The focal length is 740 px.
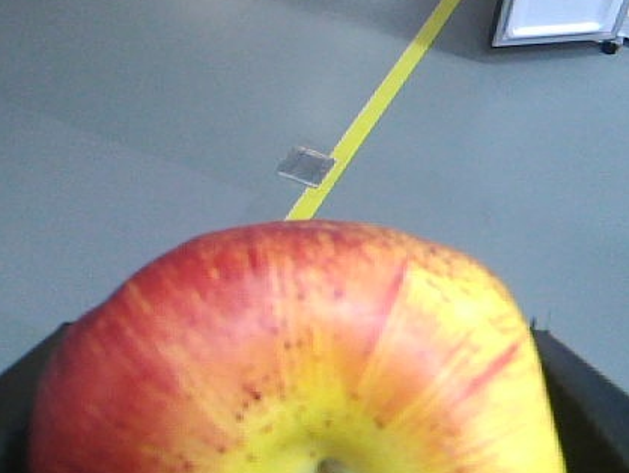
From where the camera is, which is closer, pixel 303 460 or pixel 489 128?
pixel 303 460

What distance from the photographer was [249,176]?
6.027 ft

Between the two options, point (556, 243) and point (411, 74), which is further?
point (411, 74)

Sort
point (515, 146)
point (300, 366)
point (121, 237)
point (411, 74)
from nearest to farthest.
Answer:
point (300, 366) → point (121, 237) → point (515, 146) → point (411, 74)

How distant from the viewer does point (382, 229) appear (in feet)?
0.35

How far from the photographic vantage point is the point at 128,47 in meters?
2.19

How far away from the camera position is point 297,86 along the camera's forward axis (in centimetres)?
208.1

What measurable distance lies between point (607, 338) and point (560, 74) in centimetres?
90.4

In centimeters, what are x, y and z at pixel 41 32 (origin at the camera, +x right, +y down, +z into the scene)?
(-83.4, -62.4, 223.7)

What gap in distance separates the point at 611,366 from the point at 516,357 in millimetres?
1535

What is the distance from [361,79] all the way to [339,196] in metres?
0.48

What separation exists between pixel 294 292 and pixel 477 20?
239.1cm

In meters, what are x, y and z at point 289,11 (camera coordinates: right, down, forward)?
(-0.080, -0.723, 2.344)

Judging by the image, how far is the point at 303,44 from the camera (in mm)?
2220

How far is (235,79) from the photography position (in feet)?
6.90

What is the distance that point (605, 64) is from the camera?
2.17 m

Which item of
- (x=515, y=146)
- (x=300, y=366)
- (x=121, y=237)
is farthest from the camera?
(x=515, y=146)

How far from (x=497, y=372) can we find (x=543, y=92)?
2129 mm

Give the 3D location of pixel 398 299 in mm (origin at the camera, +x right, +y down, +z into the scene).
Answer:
(10, 8, 93)

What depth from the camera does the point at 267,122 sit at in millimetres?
1976

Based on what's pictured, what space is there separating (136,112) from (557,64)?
1.22 metres

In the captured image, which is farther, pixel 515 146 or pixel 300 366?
pixel 515 146

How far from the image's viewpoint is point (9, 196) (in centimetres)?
178.1
